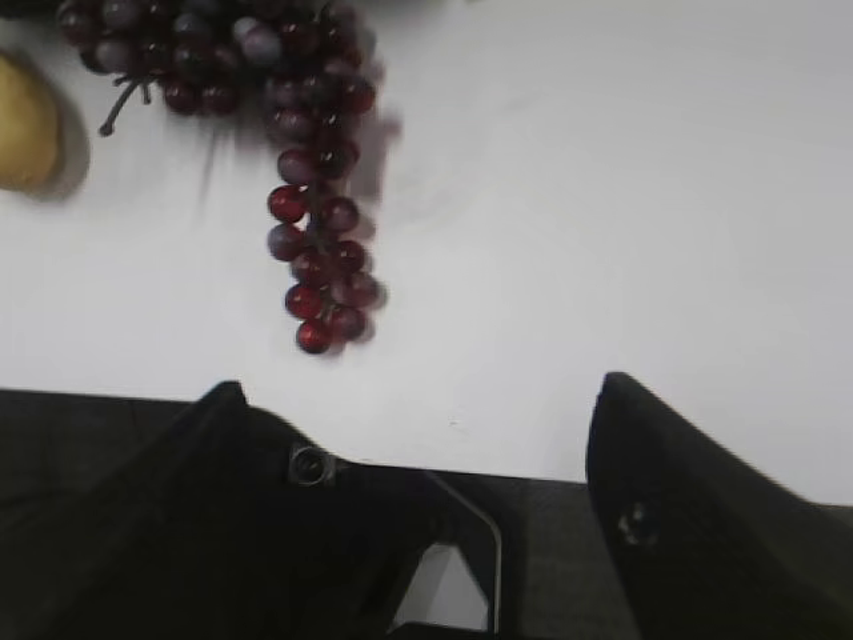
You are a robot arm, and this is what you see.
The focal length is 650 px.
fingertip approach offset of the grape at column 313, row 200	18.9 centimetres
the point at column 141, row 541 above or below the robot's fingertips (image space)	below
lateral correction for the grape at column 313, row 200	left
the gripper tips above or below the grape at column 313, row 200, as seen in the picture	below
